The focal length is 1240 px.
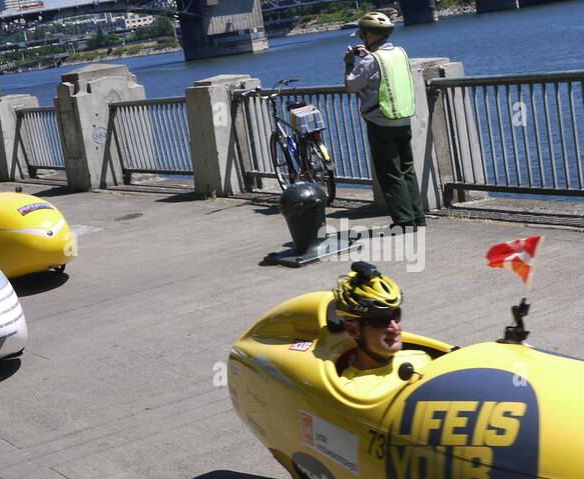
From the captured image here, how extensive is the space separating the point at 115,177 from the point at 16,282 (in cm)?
686

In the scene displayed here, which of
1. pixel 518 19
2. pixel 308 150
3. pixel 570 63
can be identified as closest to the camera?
pixel 308 150

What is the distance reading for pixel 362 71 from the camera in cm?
1190

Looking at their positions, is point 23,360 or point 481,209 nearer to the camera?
point 23,360

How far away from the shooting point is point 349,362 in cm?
524

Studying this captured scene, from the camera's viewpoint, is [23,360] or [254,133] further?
[254,133]

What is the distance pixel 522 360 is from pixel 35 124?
1871 cm

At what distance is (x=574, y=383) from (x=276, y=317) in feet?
6.09

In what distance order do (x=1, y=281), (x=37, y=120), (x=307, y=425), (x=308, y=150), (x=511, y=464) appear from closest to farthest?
1. (x=511, y=464)
2. (x=307, y=425)
3. (x=1, y=281)
4. (x=308, y=150)
5. (x=37, y=120)

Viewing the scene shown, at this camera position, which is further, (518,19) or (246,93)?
(518,19)

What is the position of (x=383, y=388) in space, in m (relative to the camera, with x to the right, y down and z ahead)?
(0.37, 0.59, 4.92)

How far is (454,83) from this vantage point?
42.0ft

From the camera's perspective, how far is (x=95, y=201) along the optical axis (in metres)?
18.4

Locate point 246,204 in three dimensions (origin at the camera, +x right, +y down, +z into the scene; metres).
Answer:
(-0.58, -0.44, 15.79)

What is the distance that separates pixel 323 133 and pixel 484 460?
36.8 feet

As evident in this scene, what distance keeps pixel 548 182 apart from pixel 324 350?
9.96 m

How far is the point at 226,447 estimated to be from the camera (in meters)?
6.91

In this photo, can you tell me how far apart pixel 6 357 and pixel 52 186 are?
12.0 meters

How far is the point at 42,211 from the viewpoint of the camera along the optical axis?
12455 millimetres

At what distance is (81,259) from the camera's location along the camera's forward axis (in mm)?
13843

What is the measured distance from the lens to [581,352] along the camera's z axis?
293 inches

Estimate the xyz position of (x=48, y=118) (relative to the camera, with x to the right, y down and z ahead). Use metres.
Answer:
(-4.17, -2.06, 21.72)

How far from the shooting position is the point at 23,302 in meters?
12.0
